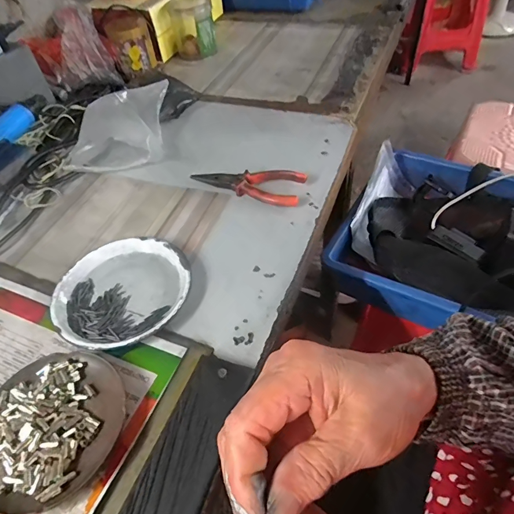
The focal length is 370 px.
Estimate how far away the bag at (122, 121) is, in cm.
56.3
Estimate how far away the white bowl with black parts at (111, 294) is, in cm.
37.9
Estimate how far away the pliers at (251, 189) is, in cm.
47.2
